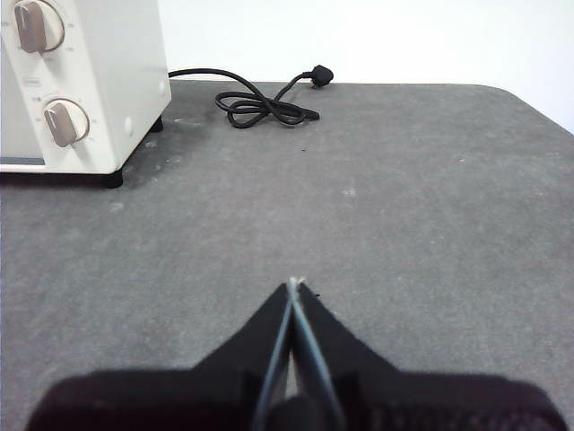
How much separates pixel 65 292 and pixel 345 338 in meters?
0.262

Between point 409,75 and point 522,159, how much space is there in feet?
1.019

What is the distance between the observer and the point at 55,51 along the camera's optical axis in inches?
12.25

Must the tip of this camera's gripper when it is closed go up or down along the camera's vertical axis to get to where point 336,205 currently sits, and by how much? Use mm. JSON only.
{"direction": "up", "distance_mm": 35}

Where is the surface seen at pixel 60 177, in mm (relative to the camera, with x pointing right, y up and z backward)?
(-240, 38, -417)

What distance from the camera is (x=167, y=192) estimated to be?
1.316 feet

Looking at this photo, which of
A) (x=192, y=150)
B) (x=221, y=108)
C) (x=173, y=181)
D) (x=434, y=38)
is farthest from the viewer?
(x=434, y=38)

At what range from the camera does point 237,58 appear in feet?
2.315

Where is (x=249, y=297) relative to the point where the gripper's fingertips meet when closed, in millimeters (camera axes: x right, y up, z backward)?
(-32, -34, -155)

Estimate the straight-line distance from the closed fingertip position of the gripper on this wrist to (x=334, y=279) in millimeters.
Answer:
178

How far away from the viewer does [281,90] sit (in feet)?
2.102

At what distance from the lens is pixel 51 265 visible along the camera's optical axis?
309 mm

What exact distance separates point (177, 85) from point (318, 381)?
2.259 feet

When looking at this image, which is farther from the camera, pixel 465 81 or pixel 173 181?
pixel 465 81

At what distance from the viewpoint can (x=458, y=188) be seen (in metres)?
0.428

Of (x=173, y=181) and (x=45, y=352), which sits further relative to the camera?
(x=173, y=181)

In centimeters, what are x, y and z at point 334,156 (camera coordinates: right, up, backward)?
(4.8, 6.9, -48.5)

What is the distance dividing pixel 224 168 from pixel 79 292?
20.7 centimetres

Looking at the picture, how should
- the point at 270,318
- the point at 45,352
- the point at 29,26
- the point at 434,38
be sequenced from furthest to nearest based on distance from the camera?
the point at 434,38
the point at 29,26
the point at 45,352
the point at 270,318

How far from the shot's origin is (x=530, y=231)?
367 mm

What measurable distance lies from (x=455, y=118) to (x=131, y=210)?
0.471 m

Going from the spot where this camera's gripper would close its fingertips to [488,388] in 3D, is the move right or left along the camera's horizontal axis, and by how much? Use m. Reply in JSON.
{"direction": "right", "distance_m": 0.027}

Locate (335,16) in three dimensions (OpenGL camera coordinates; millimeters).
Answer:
(69, 327, -672)

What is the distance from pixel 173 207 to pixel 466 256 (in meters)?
0.263

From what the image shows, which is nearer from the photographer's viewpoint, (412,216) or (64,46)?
(64,46)

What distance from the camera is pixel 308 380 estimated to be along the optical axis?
0.095 m

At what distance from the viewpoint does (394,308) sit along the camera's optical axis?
286mm
